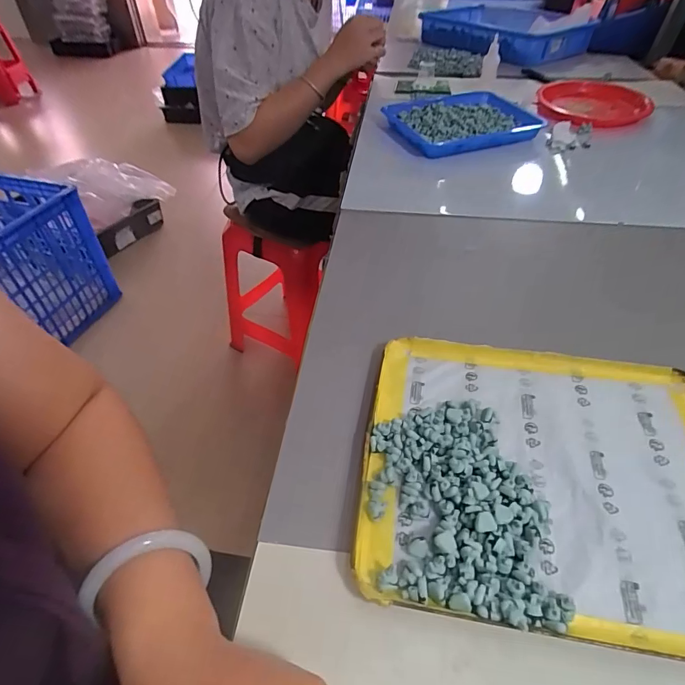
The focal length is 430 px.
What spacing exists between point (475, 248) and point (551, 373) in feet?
0.867

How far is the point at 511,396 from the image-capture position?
1.102 feet

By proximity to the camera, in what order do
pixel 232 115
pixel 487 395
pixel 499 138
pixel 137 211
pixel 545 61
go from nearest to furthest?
1. pixel 487 395
2. pixel 499 138
3. pixel 232 115
4. pixel 545 61
5. pixel 137 211

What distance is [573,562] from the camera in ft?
0.829

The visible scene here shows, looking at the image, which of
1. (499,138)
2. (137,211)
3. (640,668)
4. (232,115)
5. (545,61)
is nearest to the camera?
(640,668)

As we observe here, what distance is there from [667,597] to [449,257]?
0.442m

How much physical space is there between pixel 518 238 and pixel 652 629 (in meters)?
0.436

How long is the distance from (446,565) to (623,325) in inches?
22.67

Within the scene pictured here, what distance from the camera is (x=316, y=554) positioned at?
0.260 metres

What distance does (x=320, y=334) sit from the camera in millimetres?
757

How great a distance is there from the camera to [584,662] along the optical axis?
0.712 feet

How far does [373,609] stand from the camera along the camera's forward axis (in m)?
0.242

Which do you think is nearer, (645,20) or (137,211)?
(645,20)

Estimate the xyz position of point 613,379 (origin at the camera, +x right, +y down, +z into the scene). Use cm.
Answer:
(21.5, 3.0, 34.4)

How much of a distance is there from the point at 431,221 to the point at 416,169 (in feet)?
0.550

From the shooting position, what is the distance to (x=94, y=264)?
1545mm

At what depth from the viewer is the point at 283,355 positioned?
4.376 ft

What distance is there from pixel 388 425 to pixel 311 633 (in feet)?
0.430

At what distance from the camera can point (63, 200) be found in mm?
1322

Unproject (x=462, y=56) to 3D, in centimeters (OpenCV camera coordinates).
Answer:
(26.2, -62.3, 94.4)

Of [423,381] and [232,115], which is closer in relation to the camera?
[423,381]

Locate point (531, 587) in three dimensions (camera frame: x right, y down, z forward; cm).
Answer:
(10.3, 13.3, 23.6)
